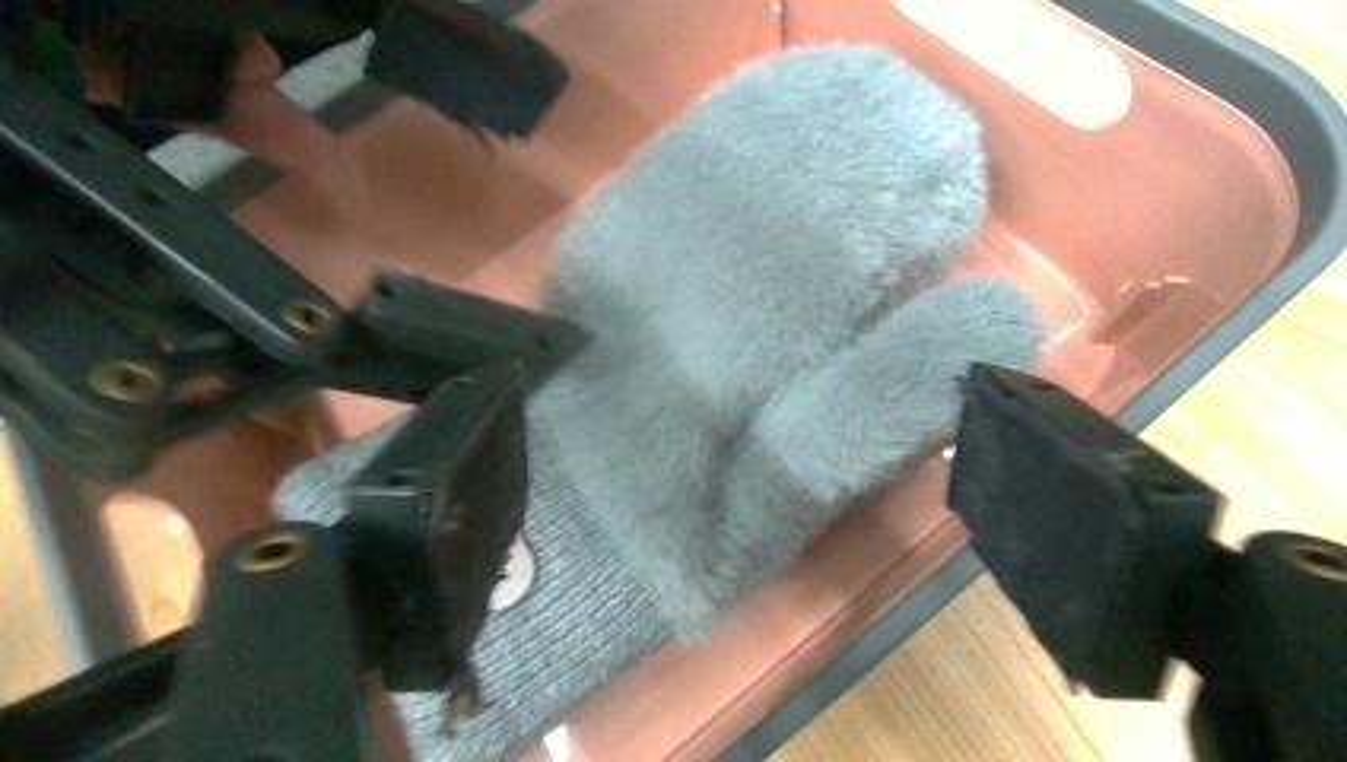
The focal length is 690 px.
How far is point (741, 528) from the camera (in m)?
0.157
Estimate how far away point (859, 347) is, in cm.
16.2
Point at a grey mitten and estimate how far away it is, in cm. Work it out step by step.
Location: (764, 319)
Edges: (557, 270), (795, 555)
Apparent size = √((795 - 557)² + (555 - 270)²) = 371 px
Physical size ≈ 9.1 cm
Depth = focal length × physical size / apparent size = 690 × 9.1 / 371 = 16.9 cm
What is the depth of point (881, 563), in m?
0.198
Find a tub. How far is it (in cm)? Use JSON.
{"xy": [1208, 144], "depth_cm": 15.8}
